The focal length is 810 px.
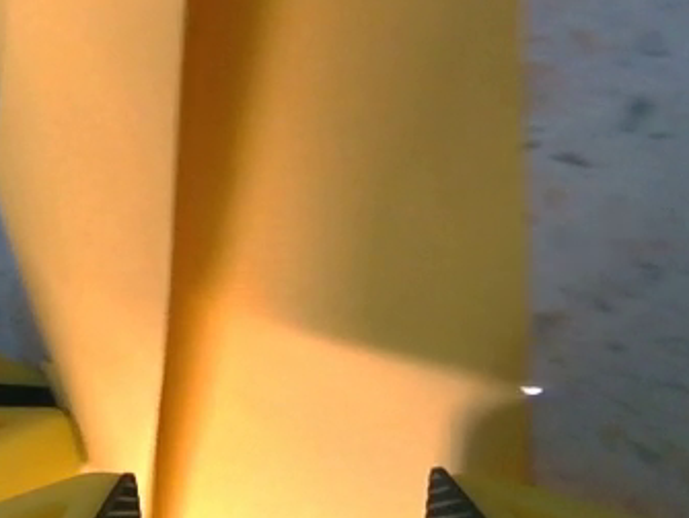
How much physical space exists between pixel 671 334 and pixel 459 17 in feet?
0.116

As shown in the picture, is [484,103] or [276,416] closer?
[484,103]

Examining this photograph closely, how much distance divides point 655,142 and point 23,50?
94 millimetres

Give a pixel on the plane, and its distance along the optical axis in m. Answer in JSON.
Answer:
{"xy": [291, 124], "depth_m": 0.095}

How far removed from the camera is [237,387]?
120 millimetres

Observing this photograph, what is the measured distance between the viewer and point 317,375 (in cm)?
10.9

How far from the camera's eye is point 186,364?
0.407 ft

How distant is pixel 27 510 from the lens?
0.254 feet

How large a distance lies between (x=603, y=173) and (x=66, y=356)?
0.101 metres

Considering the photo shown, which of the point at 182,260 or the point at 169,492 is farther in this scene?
the point at 169,492

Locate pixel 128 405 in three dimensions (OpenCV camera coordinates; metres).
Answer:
(-0.037, 0.025, 0.135)

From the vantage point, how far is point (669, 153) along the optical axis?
71 millimetres

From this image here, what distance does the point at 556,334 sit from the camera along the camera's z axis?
0.276ft

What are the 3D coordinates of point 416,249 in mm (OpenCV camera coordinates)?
(8, -1, 91)

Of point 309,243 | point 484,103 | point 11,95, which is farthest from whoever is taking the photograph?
point 11,95

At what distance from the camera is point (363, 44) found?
0.085 meters

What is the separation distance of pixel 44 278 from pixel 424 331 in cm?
7.5

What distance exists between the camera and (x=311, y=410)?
0.112 meters
